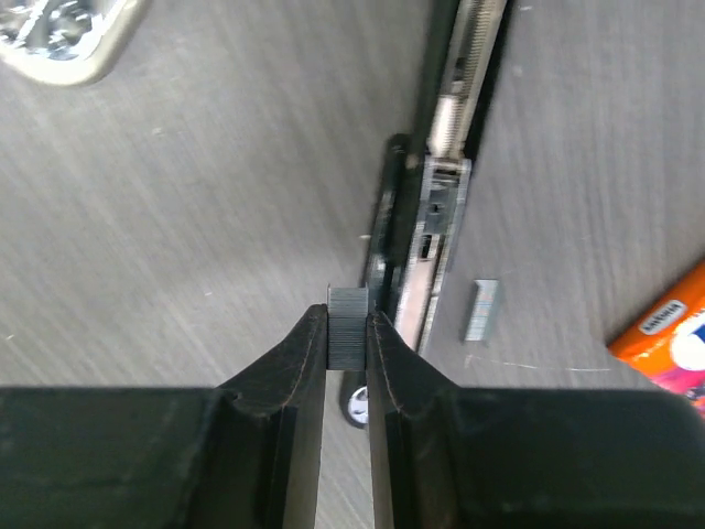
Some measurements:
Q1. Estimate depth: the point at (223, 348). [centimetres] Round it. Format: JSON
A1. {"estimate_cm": 20}

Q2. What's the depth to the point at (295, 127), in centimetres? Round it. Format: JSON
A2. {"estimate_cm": 17}

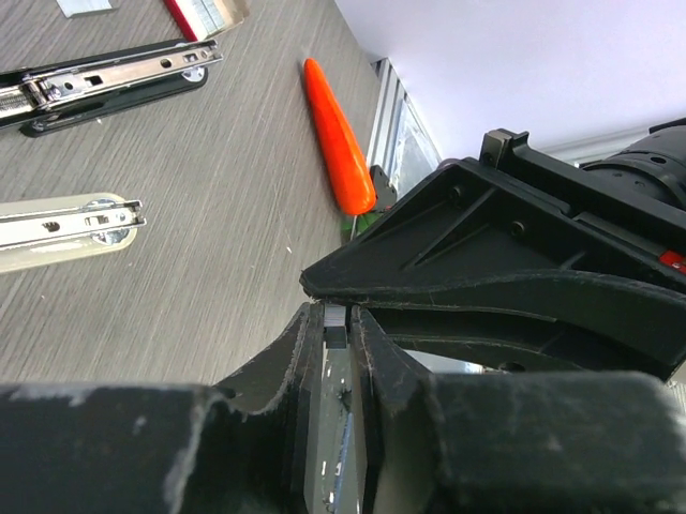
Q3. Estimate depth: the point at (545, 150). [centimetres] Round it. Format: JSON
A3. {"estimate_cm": 81}

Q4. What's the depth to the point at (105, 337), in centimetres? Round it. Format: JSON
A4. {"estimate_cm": 25}

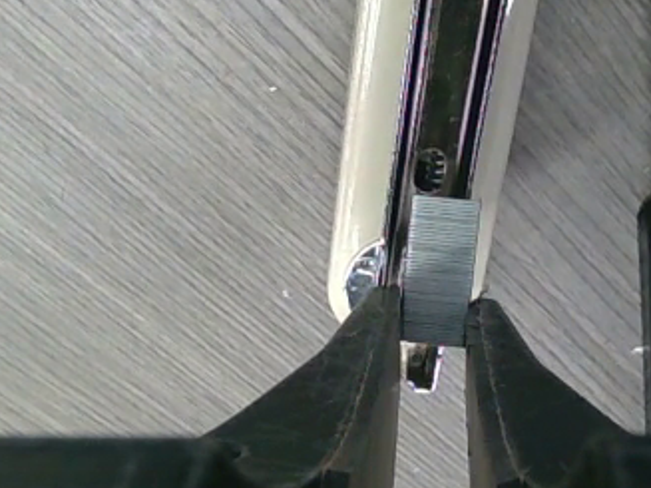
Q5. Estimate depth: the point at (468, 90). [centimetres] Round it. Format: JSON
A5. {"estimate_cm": 13}

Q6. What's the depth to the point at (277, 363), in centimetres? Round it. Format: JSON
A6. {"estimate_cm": 21}

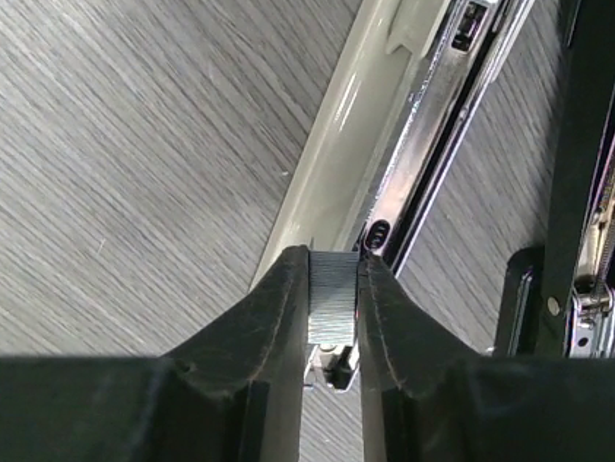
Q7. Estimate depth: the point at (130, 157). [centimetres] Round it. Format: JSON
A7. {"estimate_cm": 15}

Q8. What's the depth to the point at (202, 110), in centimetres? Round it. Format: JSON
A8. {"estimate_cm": 15}

